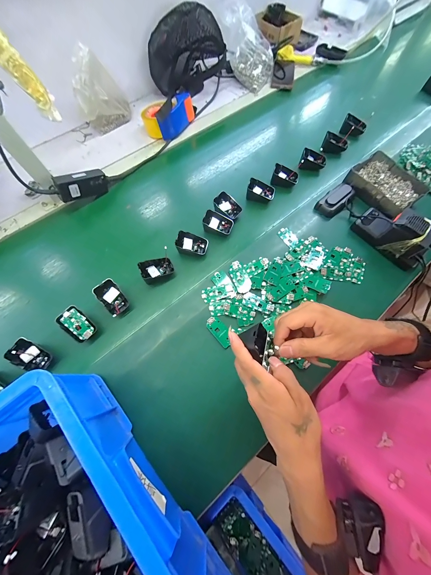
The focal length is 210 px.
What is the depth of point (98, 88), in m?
0.565
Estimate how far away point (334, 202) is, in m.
0.515
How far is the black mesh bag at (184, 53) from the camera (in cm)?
68.8
